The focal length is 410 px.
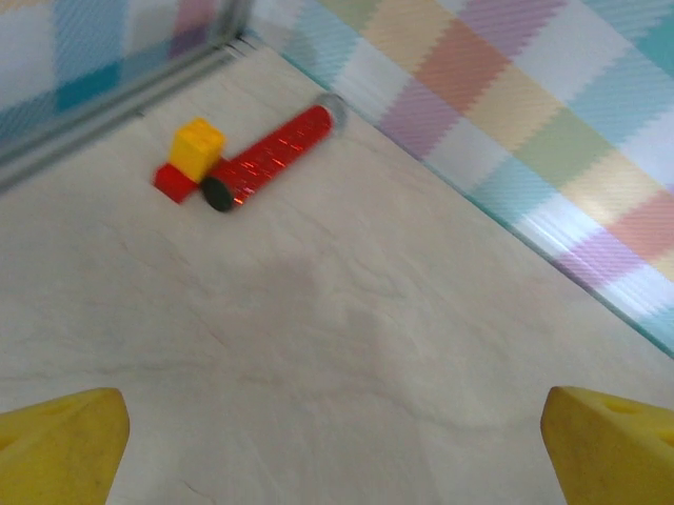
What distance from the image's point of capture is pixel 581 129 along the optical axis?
1.709 feet

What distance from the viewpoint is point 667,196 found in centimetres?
53.3

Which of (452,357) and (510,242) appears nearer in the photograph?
(452,357)

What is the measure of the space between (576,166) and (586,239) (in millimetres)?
124

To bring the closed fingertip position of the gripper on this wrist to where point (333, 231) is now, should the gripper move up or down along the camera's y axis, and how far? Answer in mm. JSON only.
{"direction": "up", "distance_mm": 58}

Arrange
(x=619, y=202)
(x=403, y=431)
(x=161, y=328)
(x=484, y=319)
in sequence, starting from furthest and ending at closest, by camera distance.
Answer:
1. (x=619, y=202)
2. (x=484, y=319)
3. (x=403, y=431)
4. (x=161, y=328)

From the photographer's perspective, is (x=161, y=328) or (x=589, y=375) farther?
(x=589, y=375)

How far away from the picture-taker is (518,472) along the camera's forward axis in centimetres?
38.8

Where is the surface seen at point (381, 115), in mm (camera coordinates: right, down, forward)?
(74, -204, 606)

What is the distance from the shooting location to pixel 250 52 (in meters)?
0.562

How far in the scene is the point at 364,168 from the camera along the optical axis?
0.525m

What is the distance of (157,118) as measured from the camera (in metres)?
0.412

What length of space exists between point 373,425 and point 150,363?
185 mm

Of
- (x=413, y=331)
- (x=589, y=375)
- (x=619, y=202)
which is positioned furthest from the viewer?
(x=619, y=202)

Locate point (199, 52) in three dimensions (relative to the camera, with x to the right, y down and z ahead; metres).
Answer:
(-0.172, -0.265, 0.537)

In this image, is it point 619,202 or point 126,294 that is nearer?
point 126,294

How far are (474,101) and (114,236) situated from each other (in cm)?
46.5

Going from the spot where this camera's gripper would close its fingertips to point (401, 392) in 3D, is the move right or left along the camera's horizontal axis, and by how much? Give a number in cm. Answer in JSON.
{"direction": "right", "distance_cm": 6.4}

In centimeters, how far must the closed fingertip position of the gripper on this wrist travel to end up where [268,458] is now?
23.4

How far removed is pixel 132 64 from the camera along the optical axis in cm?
46.9

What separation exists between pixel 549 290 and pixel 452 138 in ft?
0.837

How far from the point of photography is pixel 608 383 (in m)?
0.528

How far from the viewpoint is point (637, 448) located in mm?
66

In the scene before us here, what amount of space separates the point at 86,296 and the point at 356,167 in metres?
0.335

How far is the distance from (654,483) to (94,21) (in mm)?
486

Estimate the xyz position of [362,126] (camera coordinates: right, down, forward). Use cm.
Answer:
(4.4, -17.7, 57.4)

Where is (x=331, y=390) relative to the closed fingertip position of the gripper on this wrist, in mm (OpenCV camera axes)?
(-1, 79, 252)
